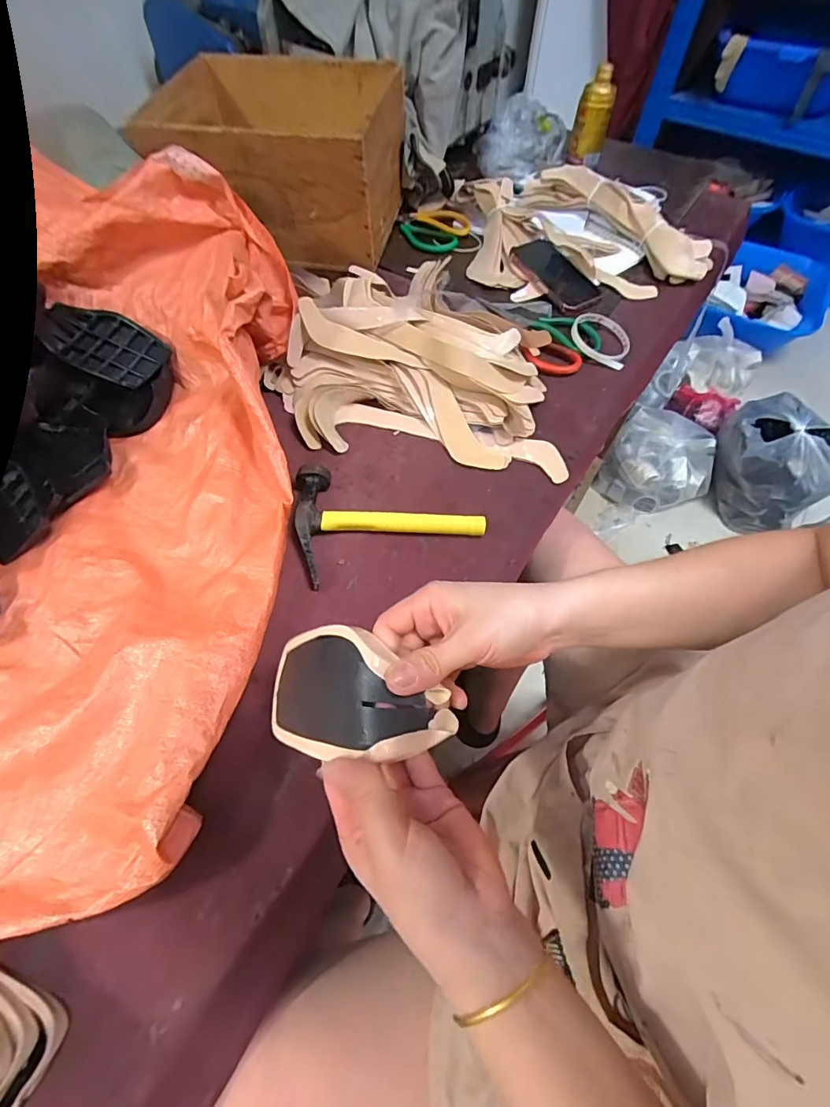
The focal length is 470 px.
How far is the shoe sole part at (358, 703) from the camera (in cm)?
32.0
